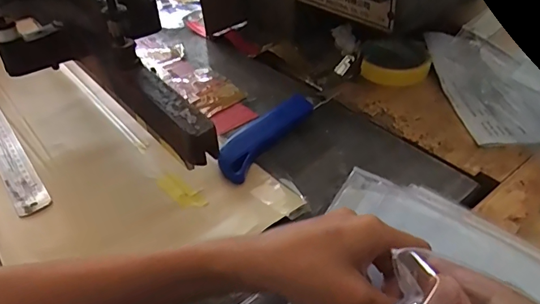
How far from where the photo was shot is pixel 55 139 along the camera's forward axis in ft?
1.495

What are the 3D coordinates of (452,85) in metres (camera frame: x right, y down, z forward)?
(0.215, -0.078, 0.520)

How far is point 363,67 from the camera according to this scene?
1.745ft

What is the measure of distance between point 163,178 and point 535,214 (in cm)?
32.0

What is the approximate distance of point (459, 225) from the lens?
0.311 metres

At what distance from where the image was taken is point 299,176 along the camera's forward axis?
0.407m

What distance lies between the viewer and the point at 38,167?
0.423 metres

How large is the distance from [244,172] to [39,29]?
249 millimetres

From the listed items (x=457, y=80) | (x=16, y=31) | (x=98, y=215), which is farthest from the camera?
(x=457, y=80)

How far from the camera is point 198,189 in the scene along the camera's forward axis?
0.395 metres

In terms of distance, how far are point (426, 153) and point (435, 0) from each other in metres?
0.188

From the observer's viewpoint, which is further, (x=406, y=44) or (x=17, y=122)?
(x=406, y=44)

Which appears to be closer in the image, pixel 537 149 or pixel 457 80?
pixel 537 149

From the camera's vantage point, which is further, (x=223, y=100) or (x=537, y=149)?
(x=223, y=100)

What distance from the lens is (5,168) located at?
42.4 cm

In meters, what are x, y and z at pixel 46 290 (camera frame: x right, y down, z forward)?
(-0.124, 0.077, 0.245)

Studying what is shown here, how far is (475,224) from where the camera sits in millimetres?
311

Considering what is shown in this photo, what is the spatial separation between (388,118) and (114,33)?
289 millimetres

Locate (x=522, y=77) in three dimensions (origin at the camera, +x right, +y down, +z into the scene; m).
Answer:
(0.240, -0.070, 0.421)

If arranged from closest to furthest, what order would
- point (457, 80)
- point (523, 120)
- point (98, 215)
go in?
point (98, 215), point (523, 120), point (457, 80)

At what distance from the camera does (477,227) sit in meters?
0.309

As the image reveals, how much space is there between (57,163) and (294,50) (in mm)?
317
